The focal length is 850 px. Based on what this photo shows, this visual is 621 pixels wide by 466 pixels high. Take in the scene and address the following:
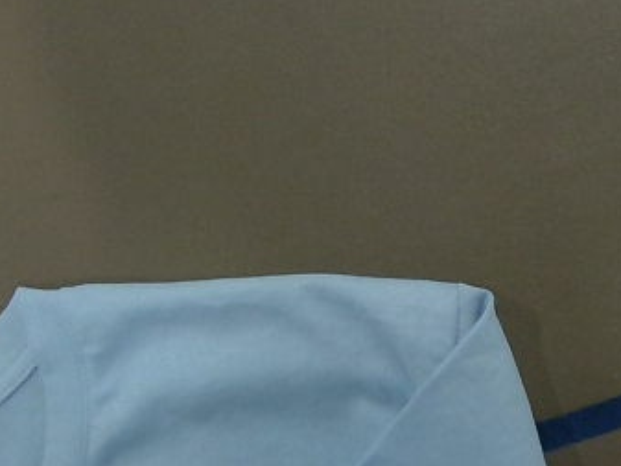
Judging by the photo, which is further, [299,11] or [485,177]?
[299,11]

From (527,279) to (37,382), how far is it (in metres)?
0.18

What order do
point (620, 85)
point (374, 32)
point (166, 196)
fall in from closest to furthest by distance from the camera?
point (620, 85) → point (374, 32) → point (166, 196)

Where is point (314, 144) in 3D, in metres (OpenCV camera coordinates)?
(0.001, -0.031, 0.297)

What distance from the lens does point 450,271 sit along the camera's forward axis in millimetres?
280

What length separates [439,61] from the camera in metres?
0.28

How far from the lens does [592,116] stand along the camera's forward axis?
0.27 metres

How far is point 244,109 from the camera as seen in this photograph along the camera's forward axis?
0.31 metres

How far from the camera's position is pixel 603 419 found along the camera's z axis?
10.37 inches

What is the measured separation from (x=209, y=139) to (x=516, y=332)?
128mm

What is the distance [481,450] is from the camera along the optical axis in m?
0.27

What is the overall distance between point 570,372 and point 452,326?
41mm

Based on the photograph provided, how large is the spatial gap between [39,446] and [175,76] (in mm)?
144

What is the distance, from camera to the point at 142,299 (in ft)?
1.03

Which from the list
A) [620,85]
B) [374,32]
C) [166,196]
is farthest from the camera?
[166,196]

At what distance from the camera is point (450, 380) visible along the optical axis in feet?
0.88

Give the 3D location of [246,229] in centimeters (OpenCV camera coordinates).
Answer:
(-2.2, -0.1, 30.4)

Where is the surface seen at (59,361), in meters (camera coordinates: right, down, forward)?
(-0.091, 0.047, 0.324)

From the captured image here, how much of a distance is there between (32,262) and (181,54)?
96mm

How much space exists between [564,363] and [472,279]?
0.132ft

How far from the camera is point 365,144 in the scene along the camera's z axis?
29.1 cm

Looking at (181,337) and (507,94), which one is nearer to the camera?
(507,94)

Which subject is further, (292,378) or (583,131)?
(292,378)
